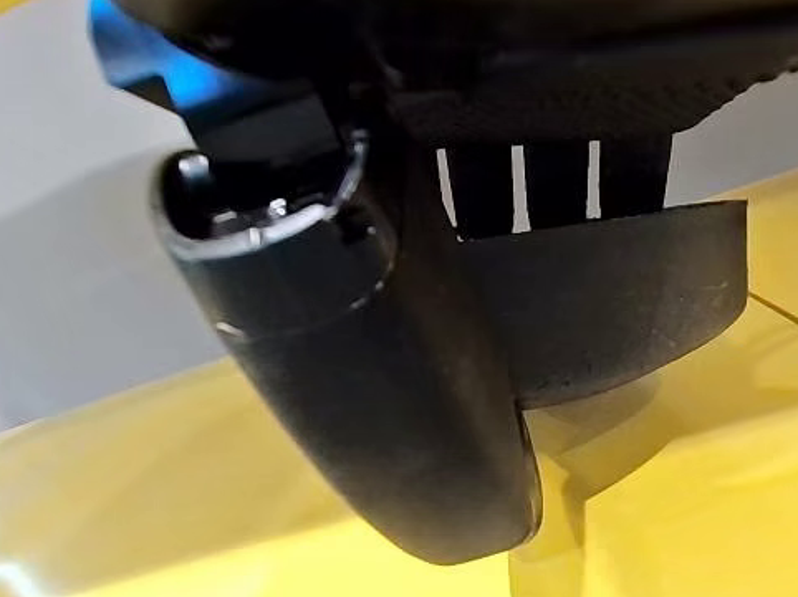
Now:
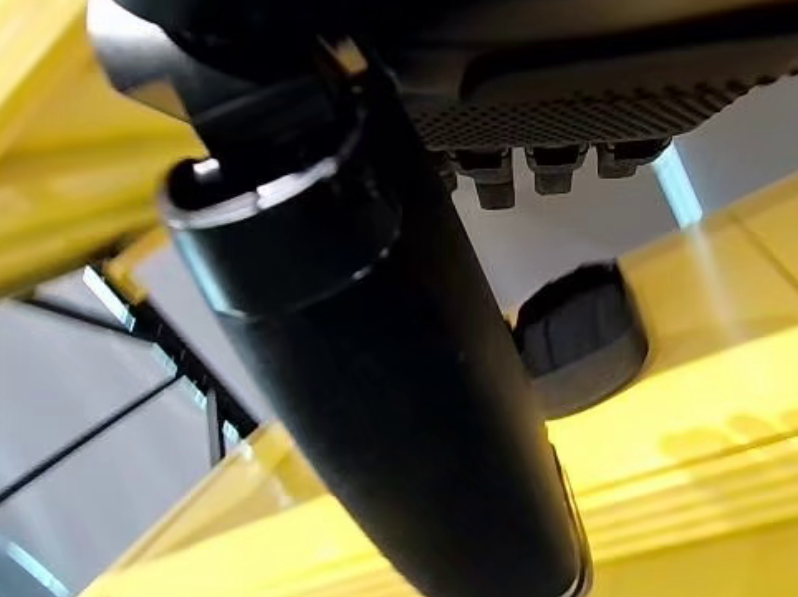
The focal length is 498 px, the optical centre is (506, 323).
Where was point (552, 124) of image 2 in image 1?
on the gripper
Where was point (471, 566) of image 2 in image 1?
on the gripper
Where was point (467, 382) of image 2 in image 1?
on the gripper
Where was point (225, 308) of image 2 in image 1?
on the gripper
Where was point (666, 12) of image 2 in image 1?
on the gripper
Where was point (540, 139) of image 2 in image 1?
on the gripper
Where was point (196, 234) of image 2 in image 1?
on the gripper
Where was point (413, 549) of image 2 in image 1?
on the gripper
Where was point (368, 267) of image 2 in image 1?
on the gripper
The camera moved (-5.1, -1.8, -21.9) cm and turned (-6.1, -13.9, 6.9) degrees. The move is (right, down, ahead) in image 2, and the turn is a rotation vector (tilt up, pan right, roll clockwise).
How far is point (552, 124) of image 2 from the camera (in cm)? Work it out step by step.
In image 1: it moves with the camera, so can't triangulate
Estimated depth ≈ 7.6 cm
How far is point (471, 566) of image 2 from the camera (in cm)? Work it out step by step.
In image 1: it moves with the camera, so can't triangulate
Estimated depth ≈ 8.2 cm
